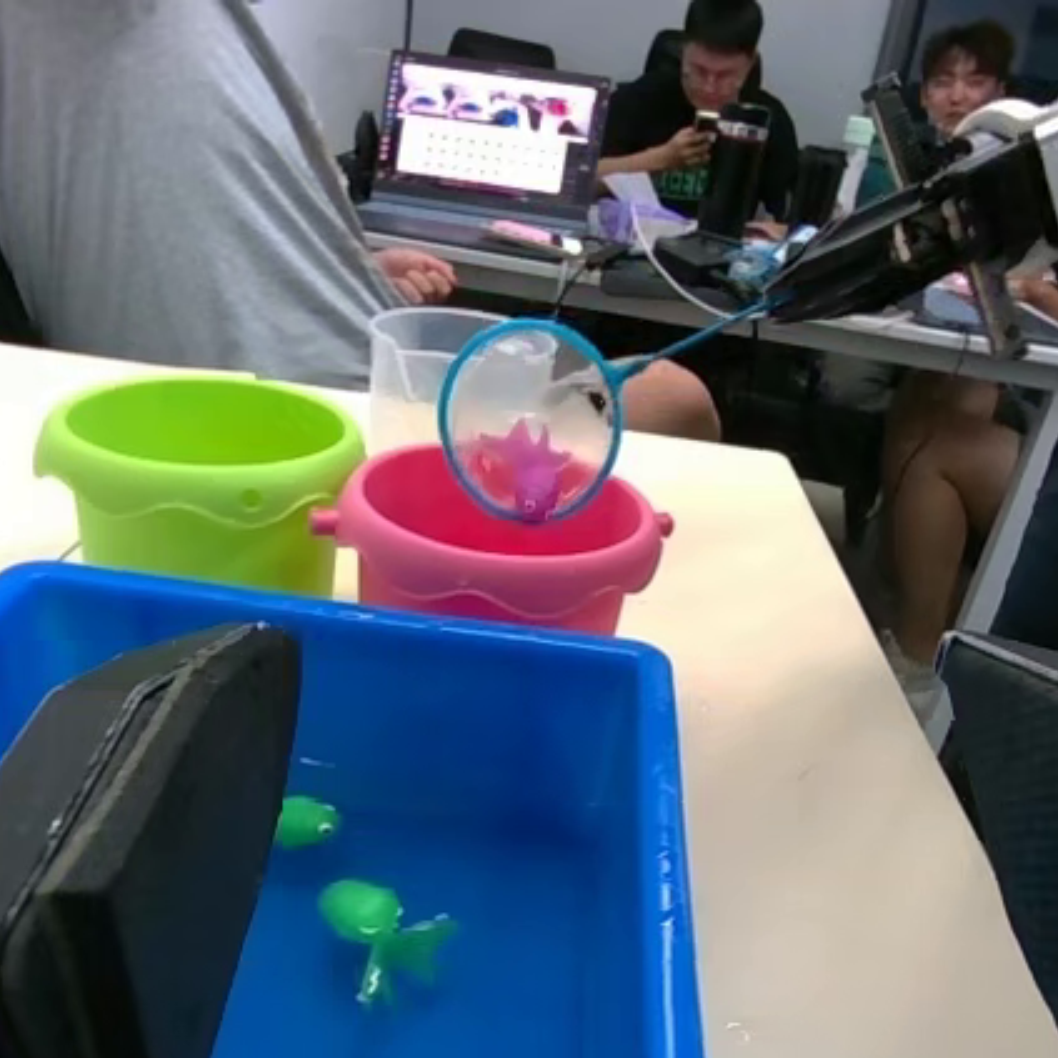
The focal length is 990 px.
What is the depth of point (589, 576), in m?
0.32
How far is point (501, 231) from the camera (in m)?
1.32
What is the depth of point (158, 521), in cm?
33.8
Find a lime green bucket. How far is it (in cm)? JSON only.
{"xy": [198, 473], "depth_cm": 33.6}
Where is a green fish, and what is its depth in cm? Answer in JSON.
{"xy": [361, 911], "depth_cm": 25.9}
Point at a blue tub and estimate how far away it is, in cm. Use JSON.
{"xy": [549, 1039], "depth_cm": 24.4}
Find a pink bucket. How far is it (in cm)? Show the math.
Pixel: (438, 556)
Edges: (317, 512), (656, 563)
Size in pixels = sqrt((656 - 317)^2 + (563 - 512)^2) = 343 px
Physical size: about 11.8 cm
Distance = focal length * physical size / size in pixels = 990 * 11.8 / 343 = 34.1 cm
